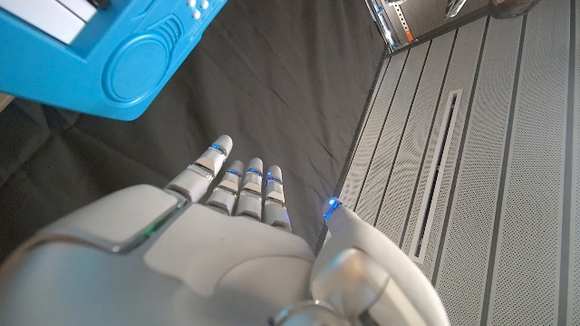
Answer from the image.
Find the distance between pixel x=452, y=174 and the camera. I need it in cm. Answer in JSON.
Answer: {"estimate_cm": 120.2}
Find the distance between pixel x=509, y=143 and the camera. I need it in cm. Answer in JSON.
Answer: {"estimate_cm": 107.6}
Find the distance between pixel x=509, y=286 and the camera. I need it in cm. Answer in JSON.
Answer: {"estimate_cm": 85.9}
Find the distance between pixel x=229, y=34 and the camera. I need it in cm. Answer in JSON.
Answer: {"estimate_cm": 55.6}
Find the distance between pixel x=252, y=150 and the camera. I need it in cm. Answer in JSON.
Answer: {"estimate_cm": 59.3}
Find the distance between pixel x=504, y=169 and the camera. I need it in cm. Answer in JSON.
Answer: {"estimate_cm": 104.2}
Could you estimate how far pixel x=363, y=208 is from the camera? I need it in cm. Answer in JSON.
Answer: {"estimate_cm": 146.9}
